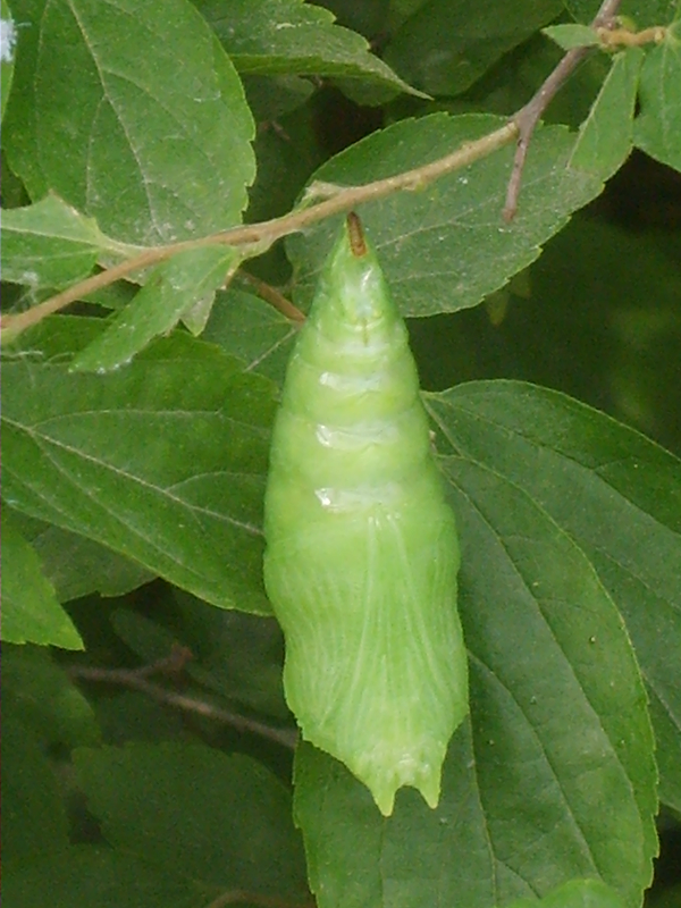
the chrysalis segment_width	11 mm
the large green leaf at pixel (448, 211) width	13 mm
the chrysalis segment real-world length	33 mm
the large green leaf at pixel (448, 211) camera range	119 mm
